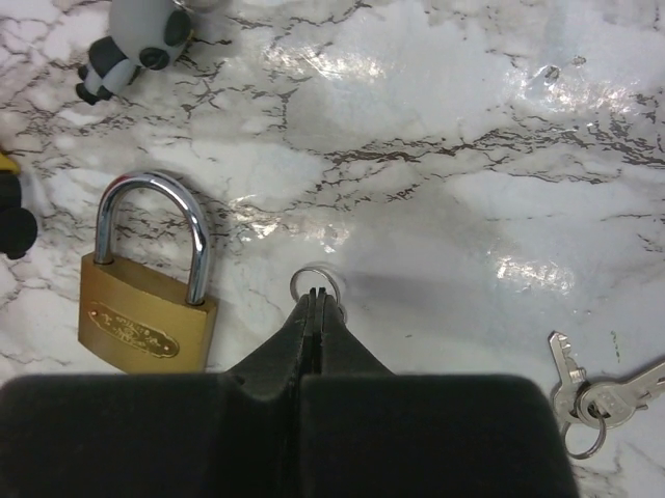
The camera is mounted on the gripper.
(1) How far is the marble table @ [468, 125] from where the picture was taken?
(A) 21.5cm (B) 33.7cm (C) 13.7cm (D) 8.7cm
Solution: C
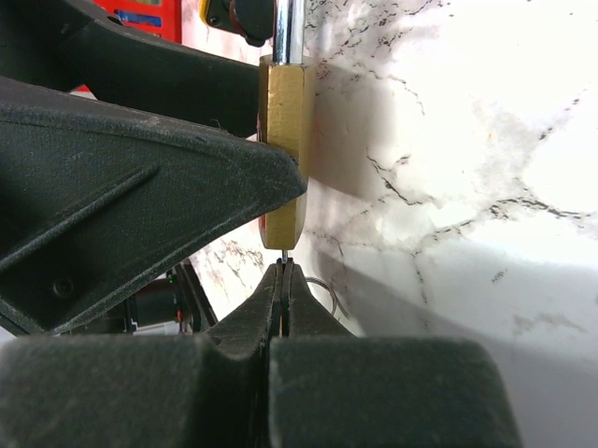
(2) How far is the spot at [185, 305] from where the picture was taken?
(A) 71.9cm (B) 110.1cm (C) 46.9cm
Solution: C
